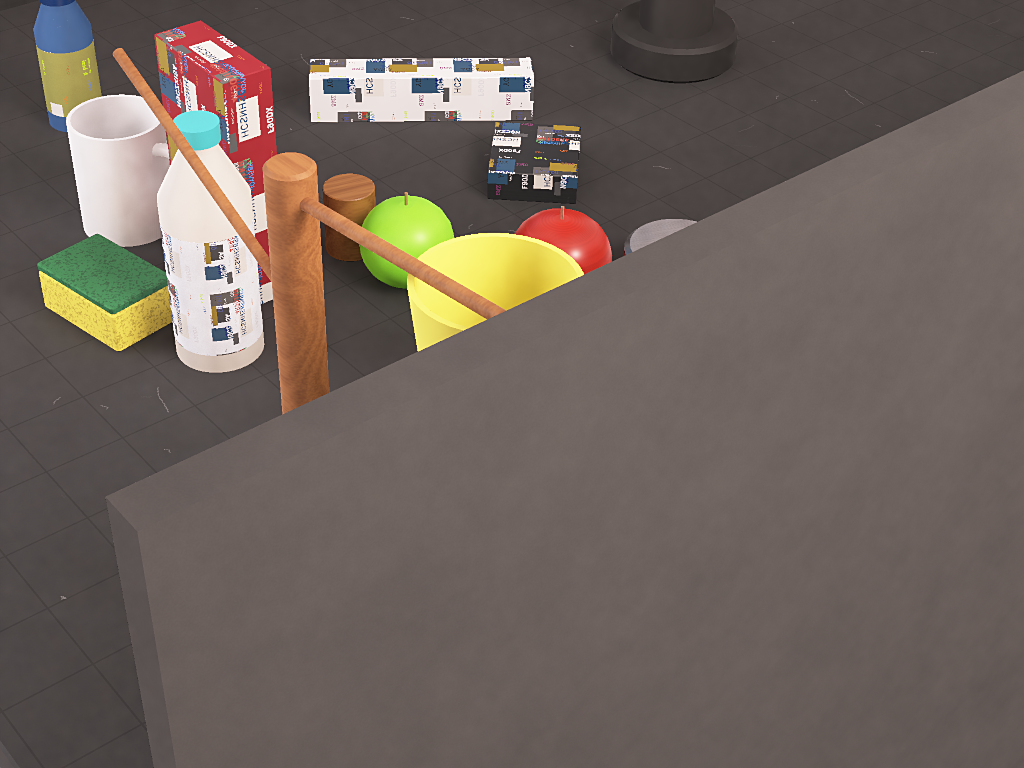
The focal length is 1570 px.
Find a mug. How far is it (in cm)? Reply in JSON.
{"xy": [118, 167], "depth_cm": 119.4}
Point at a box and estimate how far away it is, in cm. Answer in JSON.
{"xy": [421, 89], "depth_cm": 138.9}
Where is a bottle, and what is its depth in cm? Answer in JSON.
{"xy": [209, 256], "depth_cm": 105.5}
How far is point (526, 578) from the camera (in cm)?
63.7
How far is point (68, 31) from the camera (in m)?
1.32
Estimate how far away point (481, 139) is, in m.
1.39
